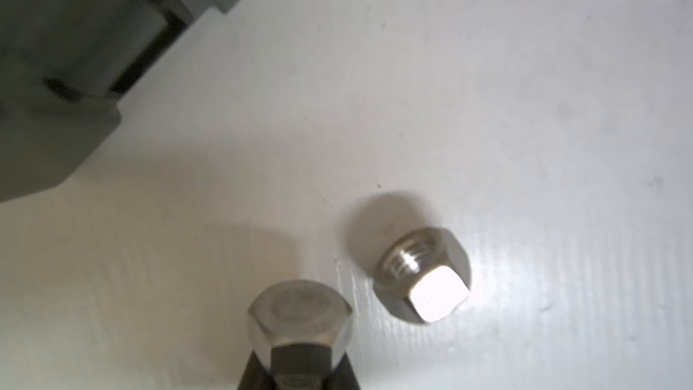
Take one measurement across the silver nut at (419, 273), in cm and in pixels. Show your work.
Actual span ≈ 2.3 cm
Endpoints: (398, 240), (447, 315)
Apparent span = √((447 - 398)² + (315 - 240)²) = 90 px
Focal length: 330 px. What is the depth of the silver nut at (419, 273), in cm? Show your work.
Depth = focal length × actual span / apparent span = 330 × 2.3 / 90 = 8.4 cm
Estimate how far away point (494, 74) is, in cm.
9.0
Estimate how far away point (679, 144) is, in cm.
9.3
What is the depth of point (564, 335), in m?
0.102
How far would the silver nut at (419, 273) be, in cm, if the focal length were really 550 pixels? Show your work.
Depth = focal length × actual span / apparent span = 550 × 2.3 / 90 = 14.1 cm
